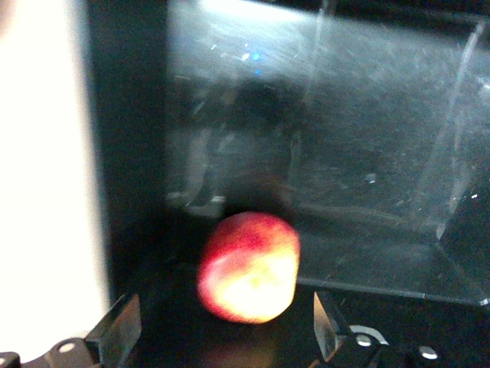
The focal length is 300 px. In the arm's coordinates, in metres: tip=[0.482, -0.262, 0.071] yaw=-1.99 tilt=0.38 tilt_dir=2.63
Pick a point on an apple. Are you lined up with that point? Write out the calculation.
Apple: at (247, 272)
Going straight down, the gripper lands at: (233, 255)
Error right in the image ≈ 0.009 m
Error up in the image ≈ -0.010 m
Image right, in the arm's axes = (cos(yaw), sin(yaw)) = (cos(-1.99), sin(-1.99)) = (-0.407, -0.913)
Image up, in the arm's axes = (-sin(yaw), cos(yaw)) = (0.913, -0.407)
Move = error right · image right + error up · image up = 0.009 · (-0.407, -0.913) + (-0.010) · (0.913, -0.407) = (-0.013, -0.004) m
New position = tip + move = (0.482, -0.262) + (-0.013, -0.004) = (0.469, -0.266) m
Distance to move = √((-0.013)² + (-0.004)²) = 0.014 m
Lined up (within 0.02 m)? 0.014 < 0.02, so yes
